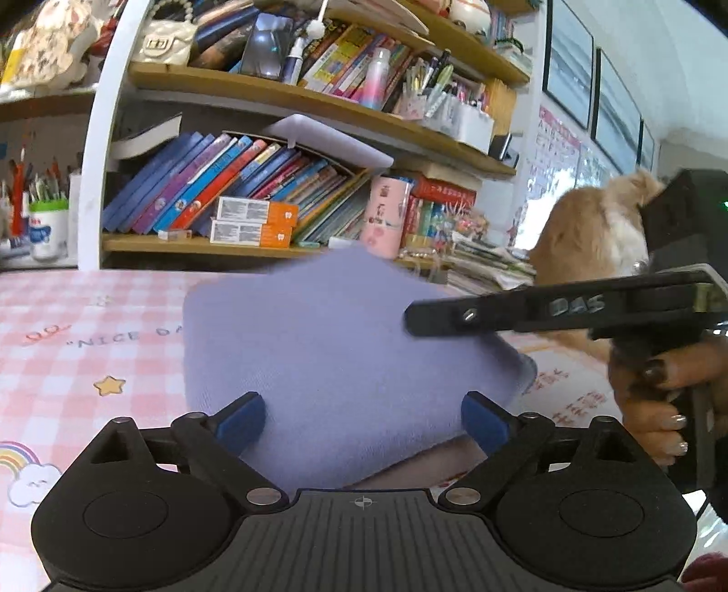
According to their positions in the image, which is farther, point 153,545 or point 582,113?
point 582,113

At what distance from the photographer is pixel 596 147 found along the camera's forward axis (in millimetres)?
1492

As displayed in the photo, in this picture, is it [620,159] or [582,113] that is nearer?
[582,113]

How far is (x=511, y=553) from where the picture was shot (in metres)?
0.043

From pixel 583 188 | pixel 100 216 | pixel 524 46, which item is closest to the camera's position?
pixel 100 216

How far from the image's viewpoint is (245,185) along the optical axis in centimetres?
56.6

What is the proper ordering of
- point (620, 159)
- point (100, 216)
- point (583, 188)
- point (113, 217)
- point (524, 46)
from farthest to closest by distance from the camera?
point (620, 159), point (524, 46), point (583, 188), point (113, 217), point (100, 216)

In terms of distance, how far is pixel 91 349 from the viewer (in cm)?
22.3

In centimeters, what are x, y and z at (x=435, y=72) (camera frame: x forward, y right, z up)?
(57.0, 14.8, 50.6)

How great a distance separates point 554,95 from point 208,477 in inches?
70.84

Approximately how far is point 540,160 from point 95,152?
63.07 inches

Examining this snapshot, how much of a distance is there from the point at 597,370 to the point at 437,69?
64.6 cm

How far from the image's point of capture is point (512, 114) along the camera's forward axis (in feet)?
2.543

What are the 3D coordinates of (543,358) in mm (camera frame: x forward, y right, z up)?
(432, 252, -62)

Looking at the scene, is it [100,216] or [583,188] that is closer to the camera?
[100,216]

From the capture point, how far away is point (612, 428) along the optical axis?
7.4 centimetres

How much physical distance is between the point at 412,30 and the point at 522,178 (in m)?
0.494

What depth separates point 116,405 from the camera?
0.177 m

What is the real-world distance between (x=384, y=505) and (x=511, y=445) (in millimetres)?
38

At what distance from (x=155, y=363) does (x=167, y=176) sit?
0.412 metres

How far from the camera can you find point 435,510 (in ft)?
0.185

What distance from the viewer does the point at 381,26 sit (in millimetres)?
521

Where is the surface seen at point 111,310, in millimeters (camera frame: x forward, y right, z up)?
(300, -280, 5)
